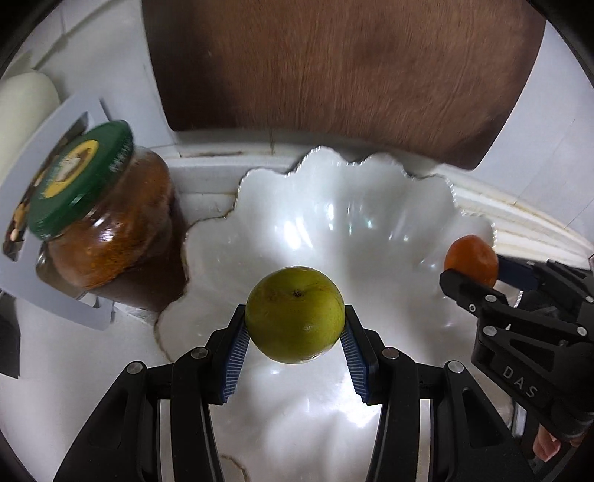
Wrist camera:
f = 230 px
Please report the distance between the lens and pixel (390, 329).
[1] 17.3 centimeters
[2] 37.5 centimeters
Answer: 1
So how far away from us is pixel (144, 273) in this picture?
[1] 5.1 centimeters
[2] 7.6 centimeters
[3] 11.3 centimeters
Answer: 3
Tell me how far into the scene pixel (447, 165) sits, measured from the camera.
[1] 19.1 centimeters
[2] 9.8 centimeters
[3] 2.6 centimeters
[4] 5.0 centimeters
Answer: 1
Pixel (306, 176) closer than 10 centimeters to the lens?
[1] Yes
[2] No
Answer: 2
